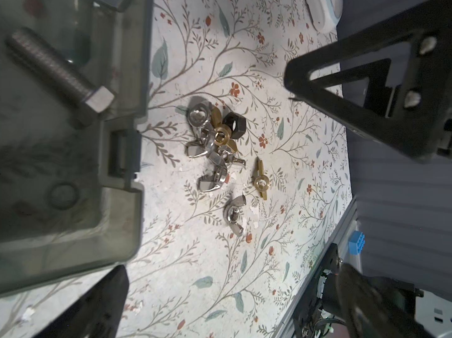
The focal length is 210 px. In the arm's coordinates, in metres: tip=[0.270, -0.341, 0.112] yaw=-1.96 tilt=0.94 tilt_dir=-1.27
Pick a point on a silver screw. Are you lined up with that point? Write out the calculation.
Silver screw: pixel (58, 69)
Where the gripper would land if lowered vertically: (137, 235)
Error right in the image ≈ -0.053 m
Error up in the image ≈ 0.096 m
Image right, in the arm's axes = (cos(yaw), sin(yaw)) = (cos(-1.96), sin(-1.96)) = (-0.379, -0.925)
Image up, in the arm's axes = (-sin(yaw), cos(yaw)) = (0.925, -0.379)
Move = error right × image right + error up × image up = -0.053 × (-0.379, -0.925) + 0.096 × (0.925, -0.379) = (0.109, 0.013) m
Goal = tip + move = (0.270, -0.341) + (0.109, 0.013) = (0.379, -0.328) m
Distance to move = √(0.109² + 0.013²) = 0.110 m
Lined up (within 0.02 m)? 0.110 ≥ 0.02, so no
